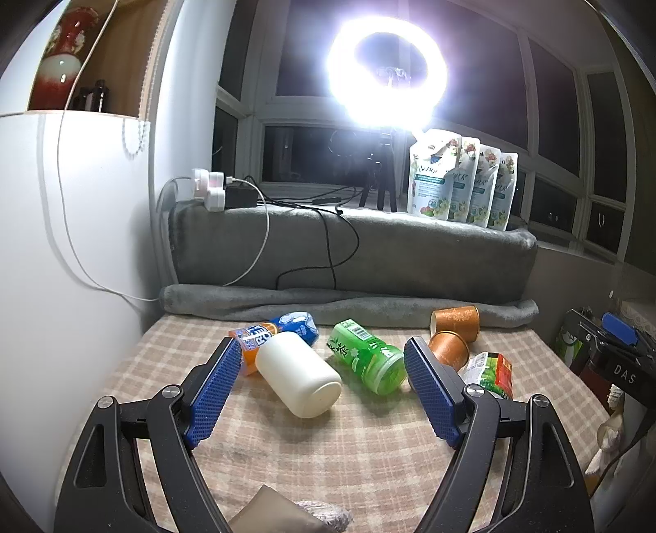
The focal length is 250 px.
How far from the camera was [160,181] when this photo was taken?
0.432 m

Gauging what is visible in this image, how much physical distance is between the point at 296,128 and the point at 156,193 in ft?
2.805

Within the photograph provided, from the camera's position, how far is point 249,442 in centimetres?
22.2

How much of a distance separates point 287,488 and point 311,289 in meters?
0.346

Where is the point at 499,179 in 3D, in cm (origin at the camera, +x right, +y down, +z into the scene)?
(47.3, -24.9, 52.2)

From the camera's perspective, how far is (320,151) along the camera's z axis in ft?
3.658

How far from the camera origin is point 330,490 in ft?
0.579

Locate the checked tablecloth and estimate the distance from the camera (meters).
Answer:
(369, 459), 0.212 meters

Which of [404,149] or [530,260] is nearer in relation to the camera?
[530,260]

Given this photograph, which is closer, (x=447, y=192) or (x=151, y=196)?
(x=151, y=196)

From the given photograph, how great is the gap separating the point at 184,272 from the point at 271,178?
82.9 centimetres

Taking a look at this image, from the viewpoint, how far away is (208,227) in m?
0.435

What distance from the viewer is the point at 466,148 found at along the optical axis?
0.491m

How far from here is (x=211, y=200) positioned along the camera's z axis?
404 millimetres

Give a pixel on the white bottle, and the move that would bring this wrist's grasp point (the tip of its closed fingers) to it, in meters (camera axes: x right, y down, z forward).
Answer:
(297, 375), offset (-0.027, 0.075, 0.123)

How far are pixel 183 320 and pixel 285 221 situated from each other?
26.8 centimetres

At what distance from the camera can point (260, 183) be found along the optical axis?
3.727 feet

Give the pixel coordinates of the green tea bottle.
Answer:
[367, 357]

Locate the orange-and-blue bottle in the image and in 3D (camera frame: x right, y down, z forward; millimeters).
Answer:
[273,332], at (-67, 80, 328)

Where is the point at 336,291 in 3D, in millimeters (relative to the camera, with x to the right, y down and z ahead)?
(26, 35, 472)

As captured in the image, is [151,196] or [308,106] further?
[308,106]
